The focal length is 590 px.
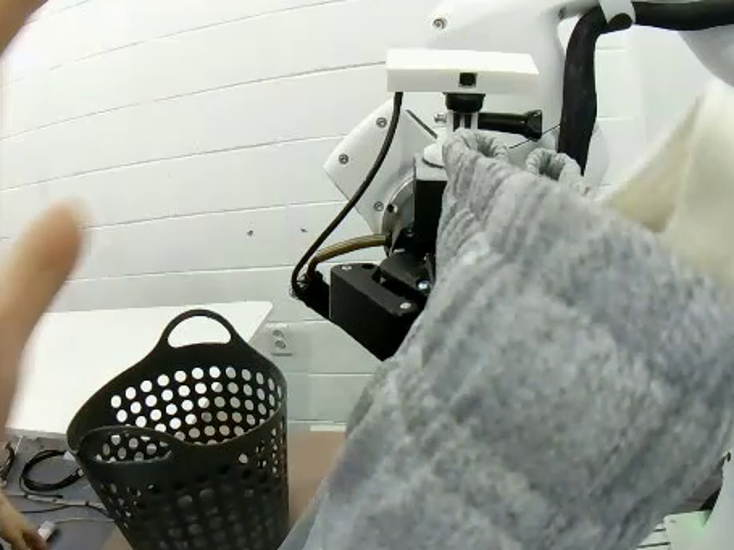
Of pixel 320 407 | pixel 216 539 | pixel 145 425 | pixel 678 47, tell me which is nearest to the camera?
pixel 216 539

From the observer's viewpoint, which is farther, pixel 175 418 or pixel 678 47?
pixel 678 47

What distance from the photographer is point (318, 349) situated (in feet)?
6.57

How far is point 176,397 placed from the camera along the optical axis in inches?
27.45

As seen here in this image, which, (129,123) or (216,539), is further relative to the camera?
(129,123)

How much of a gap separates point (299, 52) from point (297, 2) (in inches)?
5.98

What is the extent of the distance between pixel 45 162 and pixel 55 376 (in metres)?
1.04

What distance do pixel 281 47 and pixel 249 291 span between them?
75.6 centimetres

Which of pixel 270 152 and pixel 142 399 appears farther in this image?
pixel 270 152

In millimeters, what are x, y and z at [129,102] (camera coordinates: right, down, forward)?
(-741, -559, 1697)

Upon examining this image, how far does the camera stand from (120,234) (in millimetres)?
1814

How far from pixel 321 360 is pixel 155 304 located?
60.6 cm

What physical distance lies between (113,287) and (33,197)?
45.3cm

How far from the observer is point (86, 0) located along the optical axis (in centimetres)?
161.6

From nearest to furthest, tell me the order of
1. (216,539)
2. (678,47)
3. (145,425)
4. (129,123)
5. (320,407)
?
(216,539) < (145,425) < (678,47) < (129,123) < (320,407)

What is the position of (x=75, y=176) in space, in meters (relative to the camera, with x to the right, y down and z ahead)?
(-0.975, -0.344, 1.780)

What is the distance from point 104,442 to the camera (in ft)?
1.95

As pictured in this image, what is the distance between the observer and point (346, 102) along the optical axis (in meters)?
1.63

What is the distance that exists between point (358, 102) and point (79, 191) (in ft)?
3.22

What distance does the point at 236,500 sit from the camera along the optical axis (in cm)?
54.3

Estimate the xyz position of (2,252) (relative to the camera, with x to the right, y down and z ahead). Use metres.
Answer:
(-1.365, -0.101, 1.900)

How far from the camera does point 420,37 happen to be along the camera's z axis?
1556 mm

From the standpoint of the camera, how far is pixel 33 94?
5.637 ft
